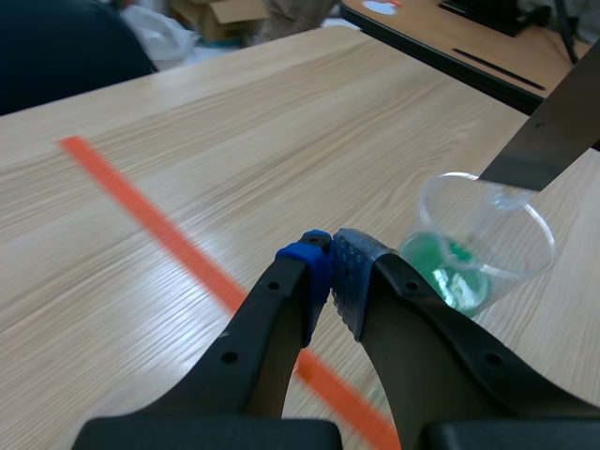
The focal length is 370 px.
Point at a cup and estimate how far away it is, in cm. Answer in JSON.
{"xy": [478, 241], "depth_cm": 29.7}
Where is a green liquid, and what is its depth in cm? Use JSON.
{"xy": [463, 288], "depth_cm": 23.6}
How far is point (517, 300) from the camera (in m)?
0.315
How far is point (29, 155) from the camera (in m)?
0.324
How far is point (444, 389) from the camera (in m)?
0.071
